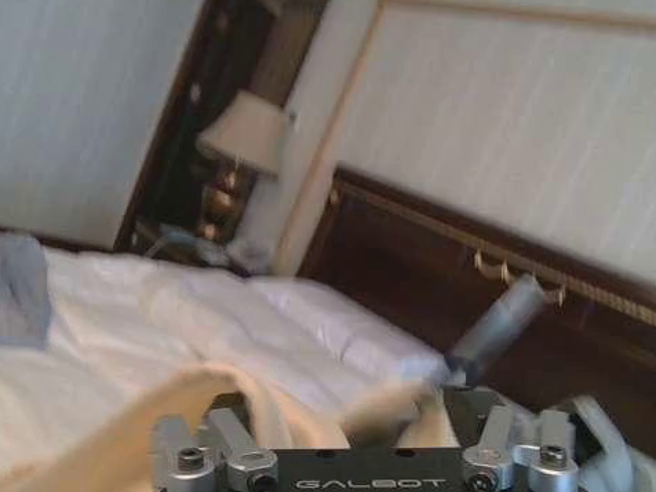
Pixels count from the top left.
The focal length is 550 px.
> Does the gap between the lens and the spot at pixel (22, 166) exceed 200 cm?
yes
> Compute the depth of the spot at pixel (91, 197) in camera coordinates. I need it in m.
Somewhere near 3.535 m.
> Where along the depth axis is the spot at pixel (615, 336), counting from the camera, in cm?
Looks like 163.9 cm.
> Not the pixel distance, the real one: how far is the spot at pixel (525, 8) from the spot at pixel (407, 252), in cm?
Close to 102.5 cm.
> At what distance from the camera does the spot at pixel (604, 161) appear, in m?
The spot at pixel (604, 161) sits about 1.809 m away.
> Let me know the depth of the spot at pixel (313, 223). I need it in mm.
Estimated at 2576 mm.
